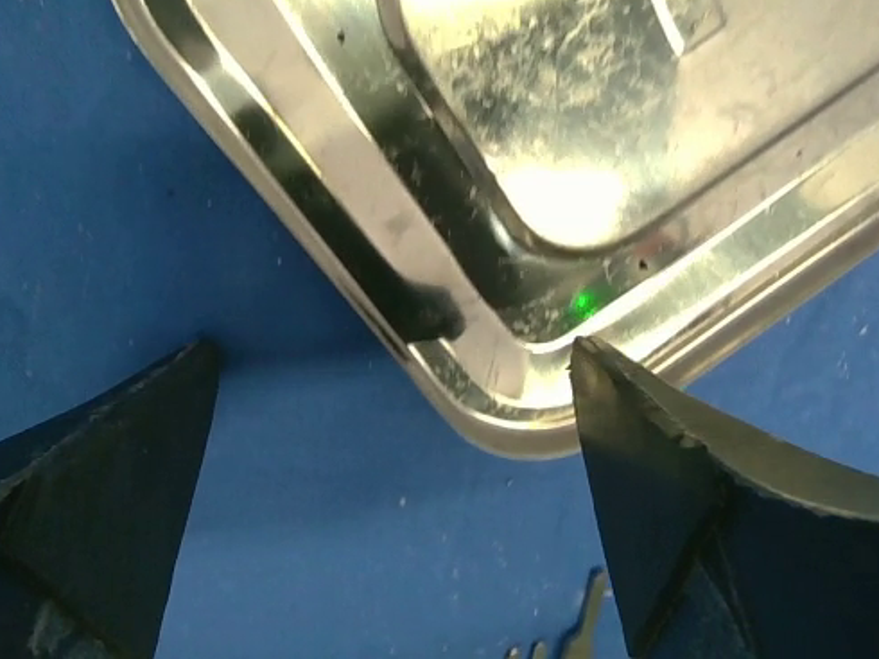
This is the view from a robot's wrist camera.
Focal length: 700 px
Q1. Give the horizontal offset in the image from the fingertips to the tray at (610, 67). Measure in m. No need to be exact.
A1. Right 0.05 m

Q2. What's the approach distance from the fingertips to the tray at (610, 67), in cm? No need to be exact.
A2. 4 cm

